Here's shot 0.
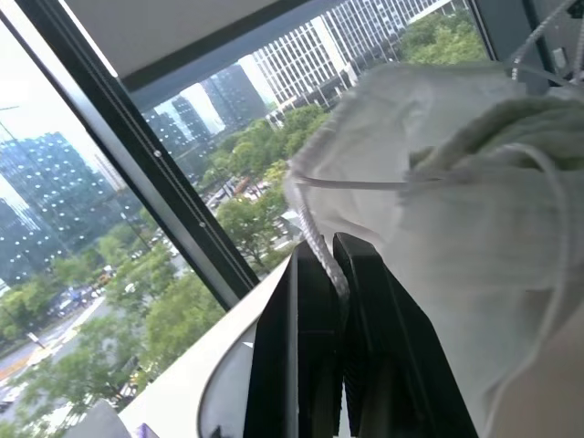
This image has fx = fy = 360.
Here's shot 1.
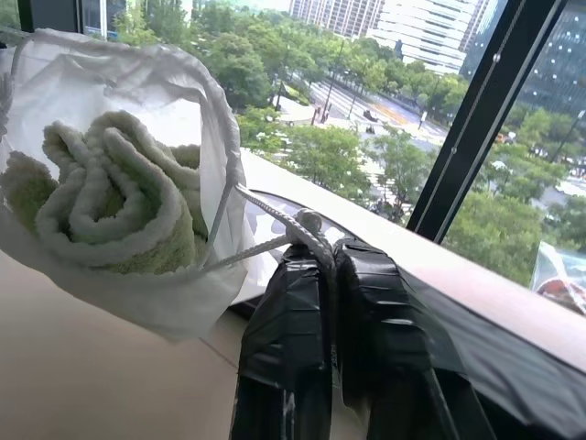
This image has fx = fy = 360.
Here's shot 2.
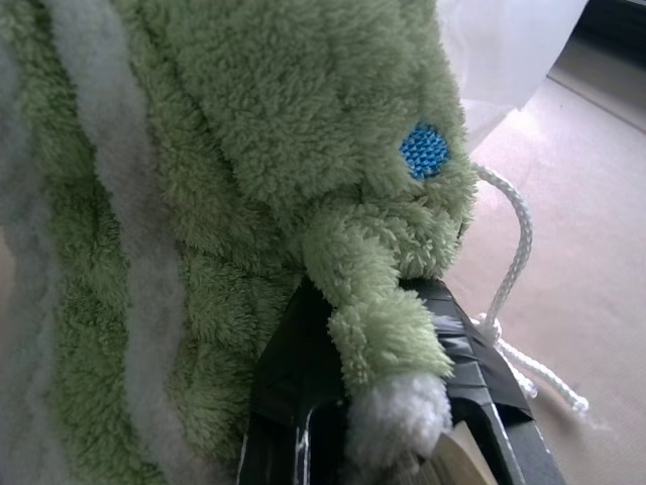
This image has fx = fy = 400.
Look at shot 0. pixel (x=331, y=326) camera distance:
2.6 inches.
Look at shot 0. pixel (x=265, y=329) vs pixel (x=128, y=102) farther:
Pixel (x=128, y=102).
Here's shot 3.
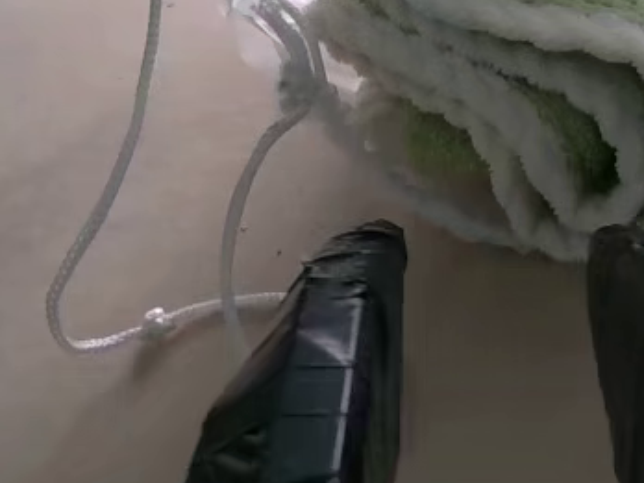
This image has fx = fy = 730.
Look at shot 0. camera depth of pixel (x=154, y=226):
37.6 inches.
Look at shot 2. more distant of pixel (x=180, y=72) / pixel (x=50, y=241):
Pixel (x=50, y=241).
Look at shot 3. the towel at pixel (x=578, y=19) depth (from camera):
4.7 inches.
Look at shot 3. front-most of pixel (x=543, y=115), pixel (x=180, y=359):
Pixel (x=543, y=115).
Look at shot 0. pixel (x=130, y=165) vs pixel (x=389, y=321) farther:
Pixel (x=130, y=165).
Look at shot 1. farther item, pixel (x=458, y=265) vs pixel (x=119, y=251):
Pixel (x=458, y=265).
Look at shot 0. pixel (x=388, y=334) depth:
2.5 inches.
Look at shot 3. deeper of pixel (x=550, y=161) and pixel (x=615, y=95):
Pixel (x=550, y=161).
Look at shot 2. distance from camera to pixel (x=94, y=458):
3.0 inches.
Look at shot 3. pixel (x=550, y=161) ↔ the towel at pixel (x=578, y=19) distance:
1.3 inches.
